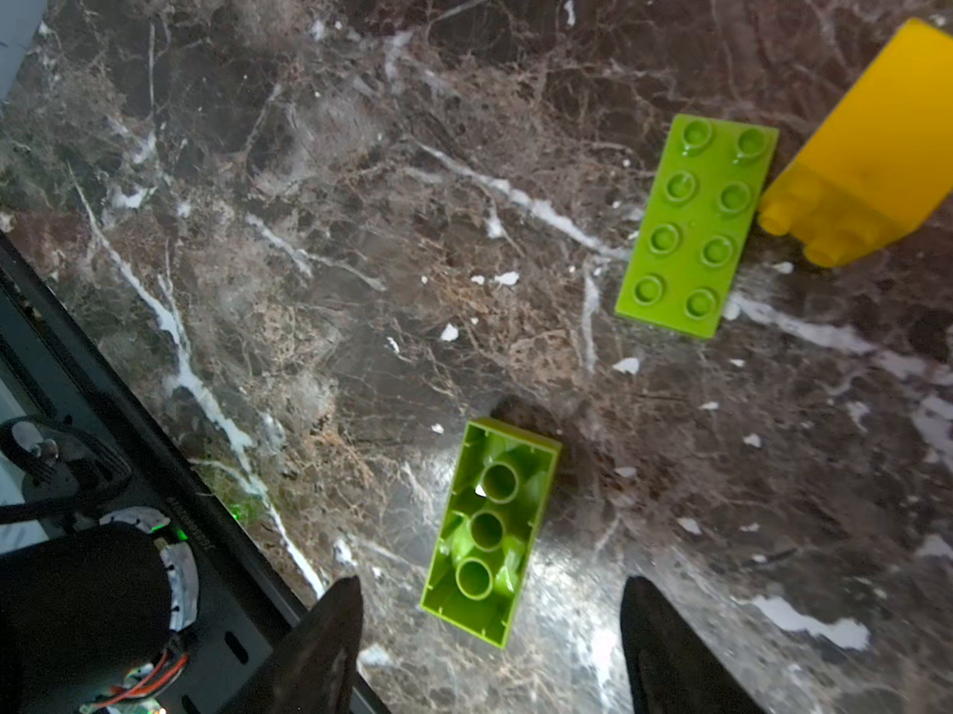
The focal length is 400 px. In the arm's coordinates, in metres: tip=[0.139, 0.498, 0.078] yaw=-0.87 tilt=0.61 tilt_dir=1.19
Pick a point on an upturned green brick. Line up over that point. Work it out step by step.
Upturned green brick: at (489, 532)
Spot straight below the gripper: (522, 538)
Error right in the image: about -0.011 m
Error up in the image: about 0.001 m
Image right, in the arm's axes = (cos(yaw), sin(yaw)) = (cos(-0.87), sin(-0.87)) = (0.645, -0.764)
Image up, in the arm's axes = (-sin(yaw), cos(yaw)) = (0.764, 0.645)
Move = error right * image right + error up * image up = -0.011 * (0.645, -0.764) + 0.001 * (0.764, 0.645) = (-0.006, 0.009) m
Target = tip + move = (0.139, 0.498) + (-0.006, 0.009) = (0.133, 0.507) m
Distance to move = sqrt((-0.006)^2 + 0.009^2) = 0.011 m
Lined up already (within 0.02 m)? 0.011 < 0.02, so yes
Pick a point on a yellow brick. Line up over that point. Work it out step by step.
Yellow brick: at (892, 143)
Spot straight below the gripper: (522, 538)
Error right in the image: about 0.097 m
Error up in the image: about 0.103 m
Image right, in the arm's axes = (cos(yaw), sin(yaw)) = (cos(-0.87), sin(-0.87)) = (0.645, -0.764)
Image up, in the arm's axes = (-sin(yaw), cos(yaw)) = (0.764, 0.645)
Move = error right * image right + error up * image up = 0.097 * (0.645, -0.764) + 0.103 * (0.764, 0.645) = (0.141, -0.008) m
Target = tip + move = (0.139, 0.498) + (0.141, -0.008) = (0.280, 0.490) m
Distance to move = sqrt(0.141^2 + (-0.008)^2) = 0.141 m
Lined up already (within 0.02 m)? 0.141 >= 0.02, so no
